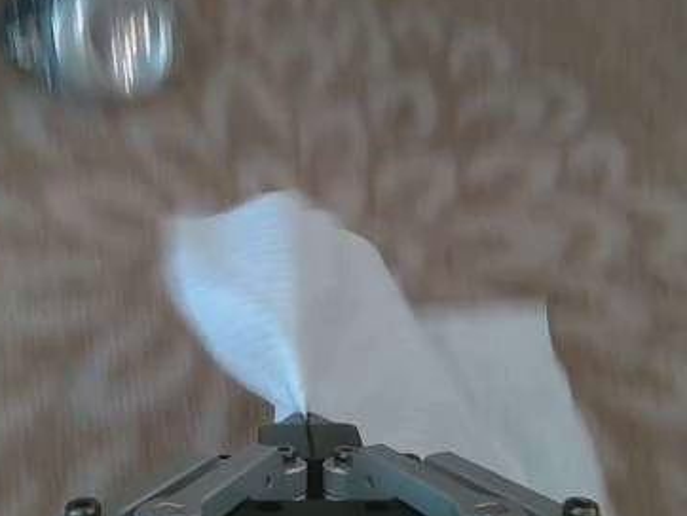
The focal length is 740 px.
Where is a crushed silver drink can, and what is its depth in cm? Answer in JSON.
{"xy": [84, 21], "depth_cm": 33.4}
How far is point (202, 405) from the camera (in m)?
0.290
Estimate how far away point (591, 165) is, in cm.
41.6
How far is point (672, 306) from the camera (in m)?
0.369
